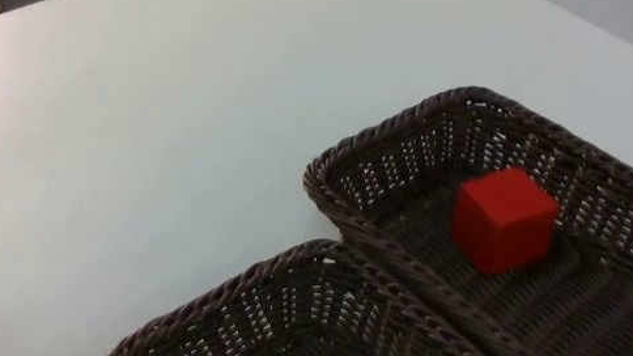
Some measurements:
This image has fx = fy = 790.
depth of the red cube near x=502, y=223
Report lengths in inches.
It's about 20.9 in away.
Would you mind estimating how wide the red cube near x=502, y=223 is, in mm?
roughly 74 mm
